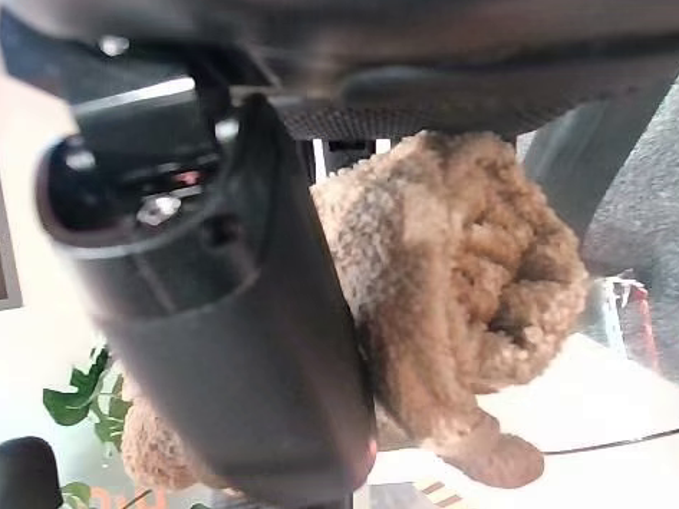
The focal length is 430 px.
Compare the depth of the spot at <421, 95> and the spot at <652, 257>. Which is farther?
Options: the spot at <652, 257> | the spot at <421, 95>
the spot at <652, 257>
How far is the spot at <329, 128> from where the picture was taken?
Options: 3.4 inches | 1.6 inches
3.4 inches
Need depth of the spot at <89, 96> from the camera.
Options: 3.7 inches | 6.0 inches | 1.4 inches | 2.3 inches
2.3 inches
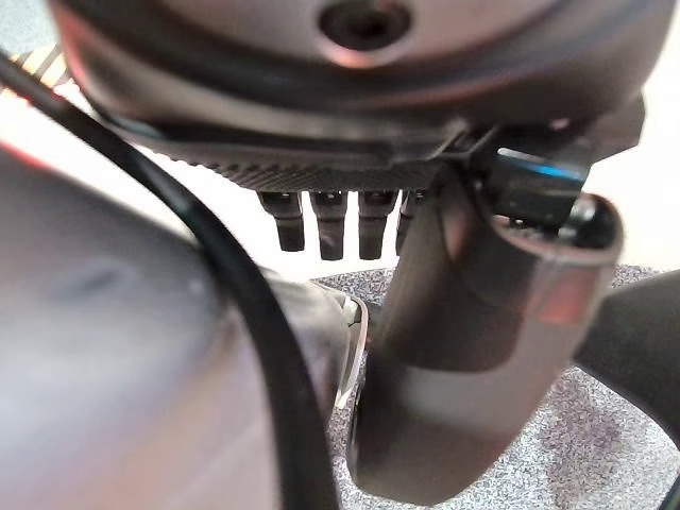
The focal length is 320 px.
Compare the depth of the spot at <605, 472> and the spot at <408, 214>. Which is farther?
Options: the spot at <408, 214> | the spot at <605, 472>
the spot at <605, 472>
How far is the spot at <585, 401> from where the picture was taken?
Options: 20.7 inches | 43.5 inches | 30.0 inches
20.7 inches
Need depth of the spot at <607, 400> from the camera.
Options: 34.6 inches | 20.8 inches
20.8 inches
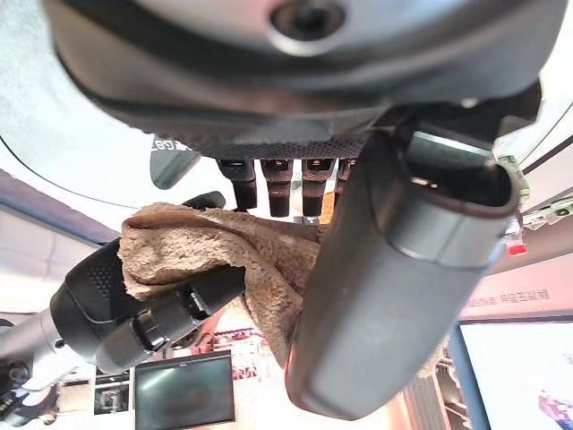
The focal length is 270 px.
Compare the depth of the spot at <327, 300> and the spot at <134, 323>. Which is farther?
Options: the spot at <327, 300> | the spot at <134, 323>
the spot at <134, 323>
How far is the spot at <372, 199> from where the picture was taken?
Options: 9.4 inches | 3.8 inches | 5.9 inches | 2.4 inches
2.4 inches
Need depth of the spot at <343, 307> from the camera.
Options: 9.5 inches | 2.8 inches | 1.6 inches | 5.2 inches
2.8 inches
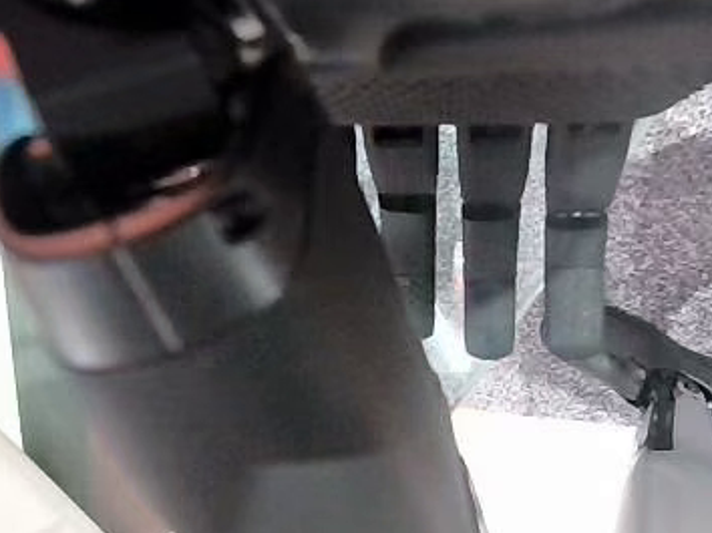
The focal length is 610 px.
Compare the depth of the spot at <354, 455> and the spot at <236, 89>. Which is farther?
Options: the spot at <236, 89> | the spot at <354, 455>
the spot at <354, 455>
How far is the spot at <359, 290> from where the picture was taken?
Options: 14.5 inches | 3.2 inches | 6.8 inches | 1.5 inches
3.2 inches
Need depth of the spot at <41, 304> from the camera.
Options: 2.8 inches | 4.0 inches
2.8 inches
